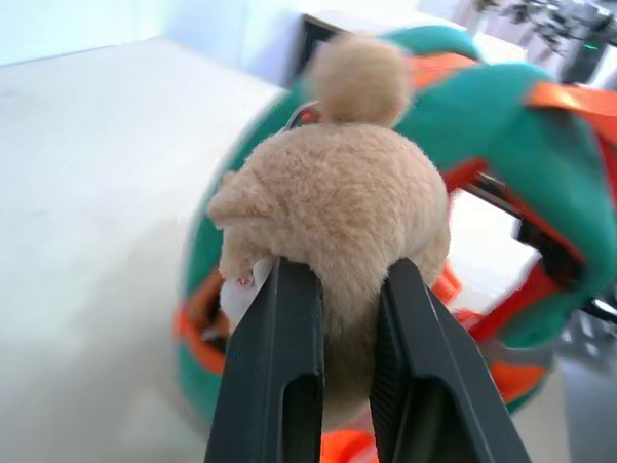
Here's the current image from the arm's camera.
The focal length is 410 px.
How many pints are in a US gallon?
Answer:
Eight pints
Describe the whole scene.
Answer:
In the middle, a soft light brown toy is pinched between two dark gripper fingers that reach up from the bottom edge. Behind it is a puffy green item with orange and red trim, resting on a pale surface. The background is bright and blurry, with some dark shapes toward the upper right.
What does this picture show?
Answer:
A dark two-fingered gripper is holding a fuzzy tan stuffed toy in front of a green and orange fabric item.
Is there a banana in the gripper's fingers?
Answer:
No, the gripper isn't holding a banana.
Given the surface at <259, 43> and the surface at <260, 280>, return the one closer to the camera.
Answer:
surface at <260, 280>
How far is the surface at <274, 213> from where the picture was taken? In inches, please. Leave out the unit.
Answer:
3.1
For this image, determine the depth of the surface at <228, 350>. In inches, please. Leave out the unit.
Answer:
2.5
Estimate the distance from the camera to the point at <330, 194>. In inches, please. Leave out the unit.
Answer:
3.1
